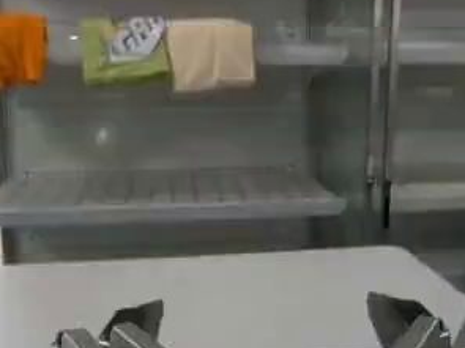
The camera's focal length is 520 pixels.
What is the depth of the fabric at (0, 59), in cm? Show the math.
Actual span ~ 15.2 cm
Edge pixels: (0, 14), (0, 87)
Apparent span = 87 - 14 = 73 px
Distance from the camera = focal length * actual span / apparent span = 520 * 15.2 / 73 = 108.3 cm
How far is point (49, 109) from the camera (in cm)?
151.5
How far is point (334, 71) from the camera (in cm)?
141.1
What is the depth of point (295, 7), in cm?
158.2
